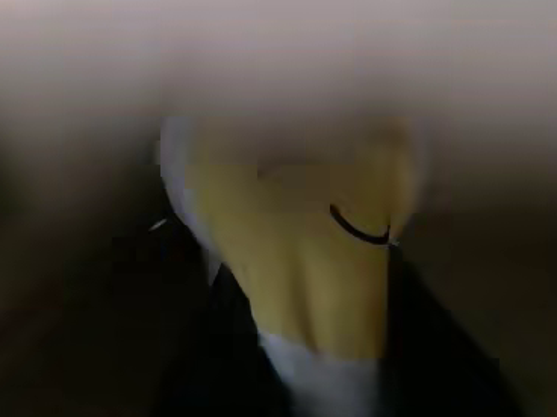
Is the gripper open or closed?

Can't tell

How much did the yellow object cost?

The photo can't show what the yellow object cost.

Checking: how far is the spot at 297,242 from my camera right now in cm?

7 cm.

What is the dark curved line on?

The yellow surface

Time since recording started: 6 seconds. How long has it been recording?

It has been recording for 6 seconds.

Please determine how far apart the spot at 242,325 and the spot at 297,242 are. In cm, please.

1 cm.

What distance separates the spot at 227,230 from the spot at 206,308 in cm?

1 cm.

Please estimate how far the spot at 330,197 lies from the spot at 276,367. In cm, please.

2 cm.

